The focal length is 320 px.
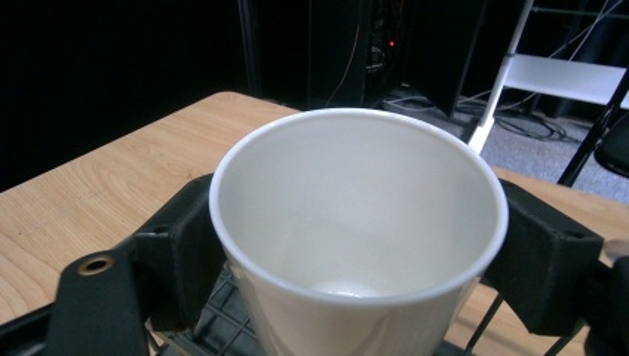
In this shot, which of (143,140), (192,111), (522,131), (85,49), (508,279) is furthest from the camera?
(522,131)

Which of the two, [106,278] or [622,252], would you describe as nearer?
[106,278]

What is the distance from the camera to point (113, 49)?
3.064 ft

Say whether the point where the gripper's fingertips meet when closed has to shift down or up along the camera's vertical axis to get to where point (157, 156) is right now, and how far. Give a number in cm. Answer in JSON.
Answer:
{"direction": "up", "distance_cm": 3.2}

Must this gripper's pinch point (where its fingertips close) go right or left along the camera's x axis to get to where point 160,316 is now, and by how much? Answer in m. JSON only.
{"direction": "left", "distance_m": 0.043}

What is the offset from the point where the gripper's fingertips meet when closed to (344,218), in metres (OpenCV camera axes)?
(0.004, 0.011, 0.024)

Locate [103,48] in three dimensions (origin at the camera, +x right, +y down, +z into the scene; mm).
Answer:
(-599, -368, 909)

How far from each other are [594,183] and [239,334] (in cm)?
167.0

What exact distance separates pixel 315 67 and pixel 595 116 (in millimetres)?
1522

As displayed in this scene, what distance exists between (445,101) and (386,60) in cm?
44.0

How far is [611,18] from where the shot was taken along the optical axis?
1.435 metres

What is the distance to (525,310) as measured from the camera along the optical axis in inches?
2.90

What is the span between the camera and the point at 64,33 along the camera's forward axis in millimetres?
821

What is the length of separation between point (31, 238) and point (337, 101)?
52.92 inches

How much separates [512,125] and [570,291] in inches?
78.05

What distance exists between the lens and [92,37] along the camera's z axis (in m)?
0.878

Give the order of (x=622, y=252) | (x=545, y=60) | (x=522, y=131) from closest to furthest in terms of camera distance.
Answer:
(x=622, y=252)
(x=545, y=60)
(x=522, y=131)

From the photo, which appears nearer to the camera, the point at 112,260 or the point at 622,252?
the point at 112,260

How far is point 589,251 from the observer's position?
2.56 inches

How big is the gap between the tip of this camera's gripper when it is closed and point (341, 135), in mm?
21

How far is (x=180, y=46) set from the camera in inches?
44.22

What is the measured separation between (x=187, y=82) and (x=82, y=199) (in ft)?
3.218

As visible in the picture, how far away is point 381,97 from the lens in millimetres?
1845

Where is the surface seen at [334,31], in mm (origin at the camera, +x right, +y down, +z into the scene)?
(85, -600, 1323)

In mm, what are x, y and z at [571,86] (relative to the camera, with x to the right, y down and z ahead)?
(1109, -391, 1375)

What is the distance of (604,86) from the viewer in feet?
4.338

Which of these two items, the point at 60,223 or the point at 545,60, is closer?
the point at 60,223
